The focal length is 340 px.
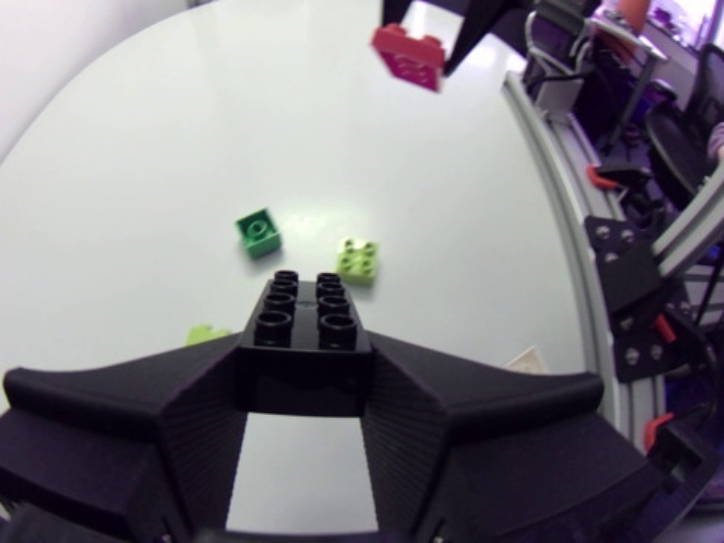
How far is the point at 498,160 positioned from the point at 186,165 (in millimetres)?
360

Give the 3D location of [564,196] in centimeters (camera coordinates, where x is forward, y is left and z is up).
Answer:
(31.0, -21.8, 7.2)

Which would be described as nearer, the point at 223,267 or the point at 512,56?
the point at 223,267

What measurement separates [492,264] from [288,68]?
1.291 feet

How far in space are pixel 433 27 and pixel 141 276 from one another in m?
0.677

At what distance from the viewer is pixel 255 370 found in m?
0.077

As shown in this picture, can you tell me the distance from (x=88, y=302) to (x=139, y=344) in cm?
8.0

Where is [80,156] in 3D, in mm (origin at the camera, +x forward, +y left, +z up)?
(336, 384, 157)

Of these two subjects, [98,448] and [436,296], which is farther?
[436,296]

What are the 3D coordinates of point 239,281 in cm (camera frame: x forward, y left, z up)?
(27.3, 10.2, -0.9)

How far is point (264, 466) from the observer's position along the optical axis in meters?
0.207

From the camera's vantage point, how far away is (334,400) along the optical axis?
0.082 m

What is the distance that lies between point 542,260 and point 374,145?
0.214 metres

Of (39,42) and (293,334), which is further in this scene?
(39,42)

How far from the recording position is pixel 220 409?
0.066m

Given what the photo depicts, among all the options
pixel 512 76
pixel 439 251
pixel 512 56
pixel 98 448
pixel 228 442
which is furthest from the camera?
pixel 512 56

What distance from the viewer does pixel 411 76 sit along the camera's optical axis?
13.2 centimetres

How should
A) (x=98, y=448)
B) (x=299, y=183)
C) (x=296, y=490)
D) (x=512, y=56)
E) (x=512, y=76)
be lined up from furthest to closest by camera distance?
(x=512, y=56), (x=512, y=76), (x=299, y=183), (x=296, y=490), (x=98, y=448)

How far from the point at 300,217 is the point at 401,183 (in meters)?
0.108

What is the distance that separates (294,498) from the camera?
0.198 m

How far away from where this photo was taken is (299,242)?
0.967 ft

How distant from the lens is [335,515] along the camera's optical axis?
0.195 metres

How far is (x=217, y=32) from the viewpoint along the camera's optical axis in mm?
519
